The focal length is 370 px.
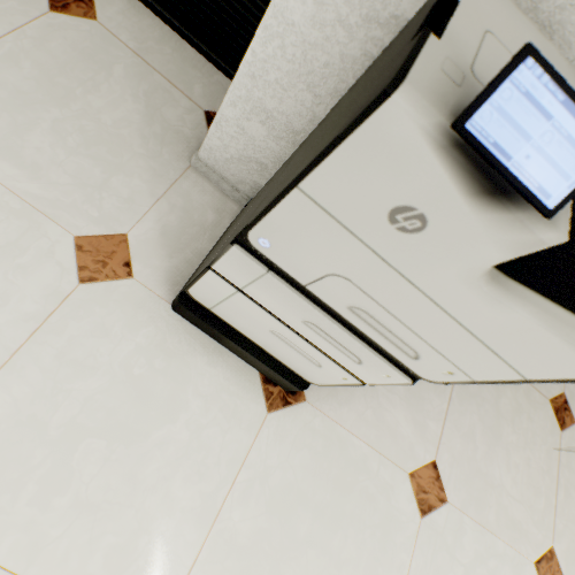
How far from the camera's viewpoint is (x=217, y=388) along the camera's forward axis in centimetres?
124

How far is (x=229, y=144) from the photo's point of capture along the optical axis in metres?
1.21

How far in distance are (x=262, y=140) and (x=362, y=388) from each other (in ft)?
3.34

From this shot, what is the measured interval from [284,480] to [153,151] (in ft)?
4.11

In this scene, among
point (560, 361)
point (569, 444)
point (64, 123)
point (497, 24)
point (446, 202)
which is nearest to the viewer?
point (446, 202)

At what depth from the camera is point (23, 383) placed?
3.25 ft

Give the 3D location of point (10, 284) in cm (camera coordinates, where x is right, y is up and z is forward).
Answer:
(-80, 1, 102)

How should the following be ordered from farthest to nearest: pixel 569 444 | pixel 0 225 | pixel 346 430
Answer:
pixel 569 444
pixel 346 430
pixel 0 225

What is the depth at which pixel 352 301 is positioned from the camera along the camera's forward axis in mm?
710

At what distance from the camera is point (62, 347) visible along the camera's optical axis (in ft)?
3.46

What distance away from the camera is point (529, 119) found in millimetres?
364

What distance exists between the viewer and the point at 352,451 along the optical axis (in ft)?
4.69

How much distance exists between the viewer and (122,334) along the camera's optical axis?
3.73 feet

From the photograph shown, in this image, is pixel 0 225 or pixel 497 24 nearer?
pixel 497 24

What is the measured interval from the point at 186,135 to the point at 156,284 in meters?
0.63

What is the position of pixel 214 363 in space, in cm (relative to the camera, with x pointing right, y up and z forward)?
(-25, -25, 126)

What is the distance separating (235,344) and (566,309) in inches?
34.6

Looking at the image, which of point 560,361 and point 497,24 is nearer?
point 497,24

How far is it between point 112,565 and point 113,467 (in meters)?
0.23

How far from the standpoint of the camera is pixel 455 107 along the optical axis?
388 millimetres

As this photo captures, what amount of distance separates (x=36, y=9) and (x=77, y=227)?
868 millimetres

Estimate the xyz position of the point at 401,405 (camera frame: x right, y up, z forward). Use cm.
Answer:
(47, -48, 159)

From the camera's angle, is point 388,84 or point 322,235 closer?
point 388,84
